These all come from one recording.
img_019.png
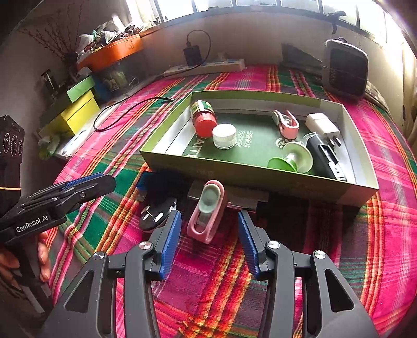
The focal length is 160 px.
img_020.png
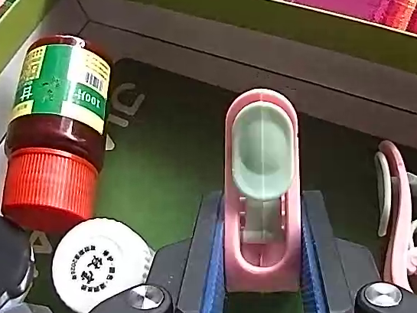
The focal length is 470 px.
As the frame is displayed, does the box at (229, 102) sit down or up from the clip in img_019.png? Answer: up
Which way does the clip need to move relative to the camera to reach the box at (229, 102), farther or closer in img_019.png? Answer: farther
